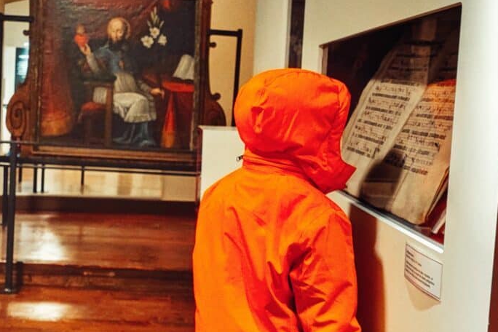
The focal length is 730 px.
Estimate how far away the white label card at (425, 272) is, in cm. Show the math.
Edges: (407, 243), (439, 301)
Real span ≈ 13.2 cm
Span in the image = √((439 − 407)² + (301 − 243)²) = 66 px
Distance from the camera = focal length × real span ÷ span in the image = 730 × 13.2 ÷ 66 = 146.0 cm
